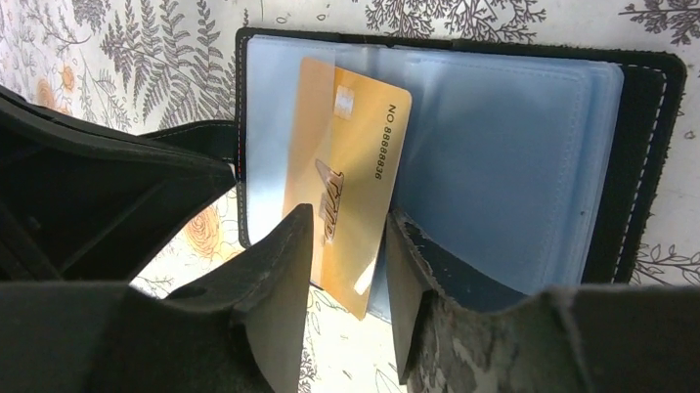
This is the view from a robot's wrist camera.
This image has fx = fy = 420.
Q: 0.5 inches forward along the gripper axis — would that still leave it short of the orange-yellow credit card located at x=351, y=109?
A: yes
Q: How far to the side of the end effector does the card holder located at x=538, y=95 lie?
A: 2.0 inches right
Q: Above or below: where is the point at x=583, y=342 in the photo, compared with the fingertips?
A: below
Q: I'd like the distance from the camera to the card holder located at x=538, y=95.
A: roughly 4.3 inches
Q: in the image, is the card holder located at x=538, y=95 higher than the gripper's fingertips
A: yes
